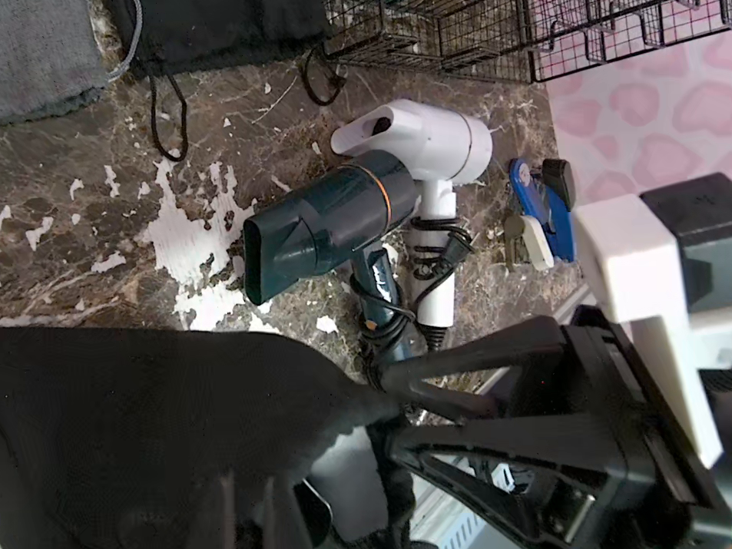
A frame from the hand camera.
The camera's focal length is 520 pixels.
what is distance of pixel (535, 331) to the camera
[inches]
10.3 inches
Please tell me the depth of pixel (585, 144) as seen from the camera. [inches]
33.5 inches
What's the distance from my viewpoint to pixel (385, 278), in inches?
18.0 inches
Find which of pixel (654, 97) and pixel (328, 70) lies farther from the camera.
pixel (654, 97)
